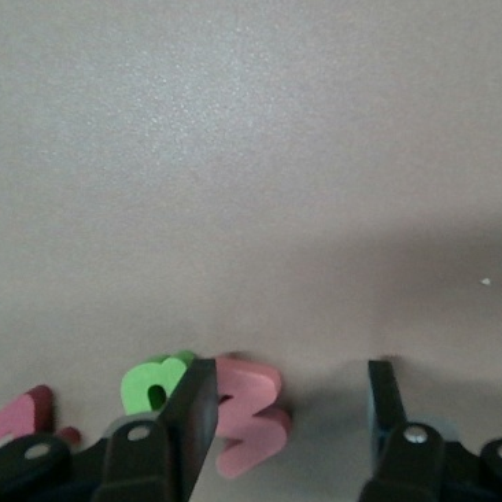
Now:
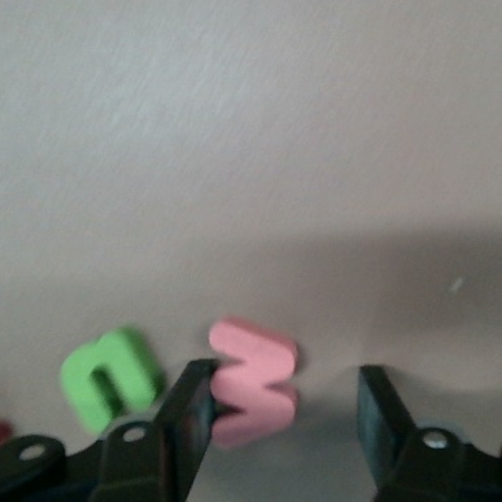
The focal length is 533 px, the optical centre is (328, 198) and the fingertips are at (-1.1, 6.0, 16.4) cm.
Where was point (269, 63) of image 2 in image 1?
[289, 76]
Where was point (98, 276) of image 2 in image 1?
[148, 292]
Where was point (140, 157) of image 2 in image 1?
[180, 177]
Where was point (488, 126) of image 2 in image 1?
out of view
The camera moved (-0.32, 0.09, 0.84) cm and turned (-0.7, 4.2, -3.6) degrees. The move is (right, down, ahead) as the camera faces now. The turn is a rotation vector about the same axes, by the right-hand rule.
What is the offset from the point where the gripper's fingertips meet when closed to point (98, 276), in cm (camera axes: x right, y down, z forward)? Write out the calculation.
Same point in image 1: (148, 292)
Lens distortion: small
With the camera's turn undone = (148, 292) rotated by (0.7, -4.2, 3.6) degrees = (98, 275)
Shift in y = 275 - 276 = -1 px, too small to triangulate
Depth ≈ 15.7 cm
Right of the camera = (x - centre x) × depth / focal length = (98 - 328) × 15.7 / 533 = -6.8 cm
Down from the camera = (y - centre y) × depth / focal length = (276 - 198) × 15.7 / 533 = 2.3 cm
Offset = (right, down, depth) - fingertips = (-6.8, 2.3, 15.7) - (-1.1, 6.0, 16.4) = (-5.7, -3.7, -0.7) cm
Between the fingers? no
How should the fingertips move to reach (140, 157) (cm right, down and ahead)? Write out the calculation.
Same point in image 1: (180, 177)
Lens distortion: small
With the camera's turn undone = (180, 177) rotated by (0.7, -4.2, 3.6) degrees = (139, 159)
Shift in y = 159 - 157 = 2 px, too small to triangulate
Depth ≈ 15.5 cm
Right of the camera = (x - centre x) × depth / focal length = (140 - 328) × 15.5 / 533 = -5.5 cm
Down from the camera = (y - centre y) × depth / focal length = (157 - 198) × 15.5 / 533 = -1.2 cm
Offset = (right, down, depth) - fingertips = (-5.5, -1.2, 15.5) - (-1.1, 6.0, 16.4) = (-4.4, -7.2, -0.9) cm
Between the fingers? no
